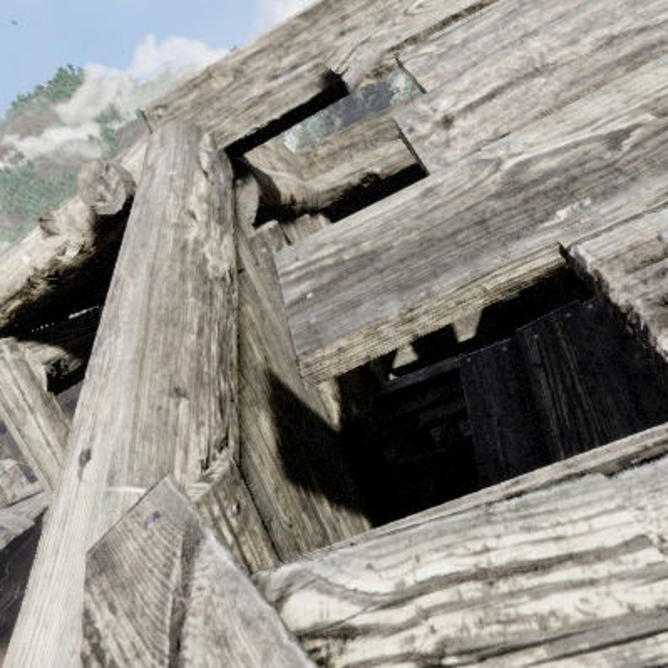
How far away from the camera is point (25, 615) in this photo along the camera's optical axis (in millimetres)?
1118

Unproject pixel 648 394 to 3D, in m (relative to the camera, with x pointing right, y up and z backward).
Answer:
(1.34, -0.26, -2.23)

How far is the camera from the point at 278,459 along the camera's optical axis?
2.24 metres

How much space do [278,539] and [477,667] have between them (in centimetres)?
124

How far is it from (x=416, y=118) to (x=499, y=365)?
4.78 ft

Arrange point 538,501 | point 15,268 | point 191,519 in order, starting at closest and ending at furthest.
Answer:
point 538,501
point 191,519
point 15,268

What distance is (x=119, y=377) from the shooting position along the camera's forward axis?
5.29 feet

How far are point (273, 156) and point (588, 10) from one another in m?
3.82

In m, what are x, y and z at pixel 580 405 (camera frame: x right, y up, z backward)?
(1.14, -0.34, -2.42)

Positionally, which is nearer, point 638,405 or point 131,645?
point 131,645

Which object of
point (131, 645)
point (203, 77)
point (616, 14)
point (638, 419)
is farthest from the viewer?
point (203, 77)

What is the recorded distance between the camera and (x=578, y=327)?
2725 millimetres

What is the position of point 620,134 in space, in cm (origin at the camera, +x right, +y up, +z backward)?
(80, 55, -154)

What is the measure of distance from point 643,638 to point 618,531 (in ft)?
0.53

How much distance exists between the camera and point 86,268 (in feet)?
13.0

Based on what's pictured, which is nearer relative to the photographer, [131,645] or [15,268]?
[131,645]

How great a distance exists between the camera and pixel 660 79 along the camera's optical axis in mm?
1620

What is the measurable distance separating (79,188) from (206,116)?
0.92 m

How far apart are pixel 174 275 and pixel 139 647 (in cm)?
149

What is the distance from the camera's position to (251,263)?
3222 mm

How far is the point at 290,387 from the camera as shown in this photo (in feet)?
9.47

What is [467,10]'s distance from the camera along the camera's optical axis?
267 cm
